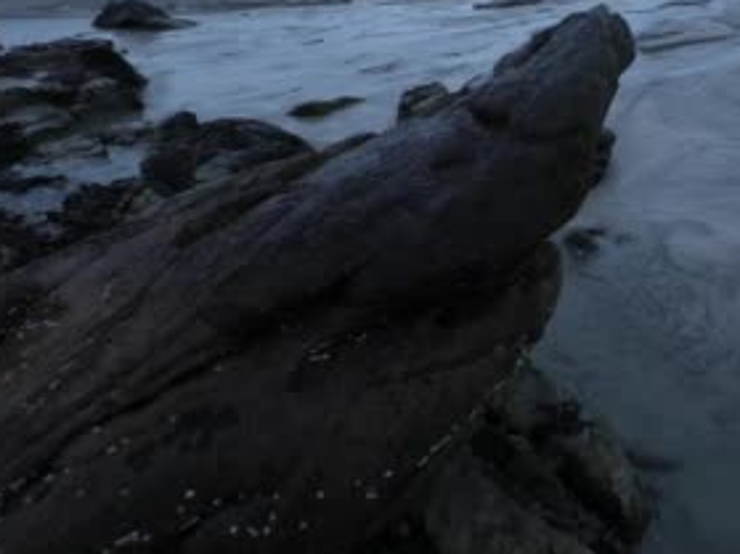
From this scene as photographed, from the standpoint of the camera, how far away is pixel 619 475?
7.88 feet

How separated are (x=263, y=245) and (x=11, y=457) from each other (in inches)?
36.5

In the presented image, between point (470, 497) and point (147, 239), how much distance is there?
1707 millimetres

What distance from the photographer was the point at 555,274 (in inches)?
102

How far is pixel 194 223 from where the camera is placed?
2.90 m

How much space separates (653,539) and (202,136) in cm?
488

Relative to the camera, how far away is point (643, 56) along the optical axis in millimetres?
8358

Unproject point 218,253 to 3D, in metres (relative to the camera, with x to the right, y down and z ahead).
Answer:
(-0.52, -0.10, 2.64)

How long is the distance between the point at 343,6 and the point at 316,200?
15.5 meters

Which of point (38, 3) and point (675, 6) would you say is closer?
point (675, 6)

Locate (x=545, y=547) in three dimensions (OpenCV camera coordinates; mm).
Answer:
(583, 881, 2130)

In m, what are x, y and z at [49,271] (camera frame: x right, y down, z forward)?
(-1.26, -0.04, 3.15)

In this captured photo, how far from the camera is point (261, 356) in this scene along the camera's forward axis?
92.2 inches

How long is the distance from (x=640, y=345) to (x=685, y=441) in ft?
2.31

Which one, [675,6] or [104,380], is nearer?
[104,380]

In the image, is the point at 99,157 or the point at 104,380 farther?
the point at 99,157

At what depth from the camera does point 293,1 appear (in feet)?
59.3

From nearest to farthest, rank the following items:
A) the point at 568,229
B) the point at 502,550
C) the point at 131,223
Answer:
1. the point at 502,550
2. the point at 131,223
3. the point at 568,229

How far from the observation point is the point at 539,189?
2.36 m

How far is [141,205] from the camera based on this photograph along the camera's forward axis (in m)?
5.02

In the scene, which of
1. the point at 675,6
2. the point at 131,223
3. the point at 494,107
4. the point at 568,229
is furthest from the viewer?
the point at 675,6

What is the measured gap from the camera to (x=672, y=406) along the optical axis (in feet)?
9.43

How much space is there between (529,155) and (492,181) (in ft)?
0.63
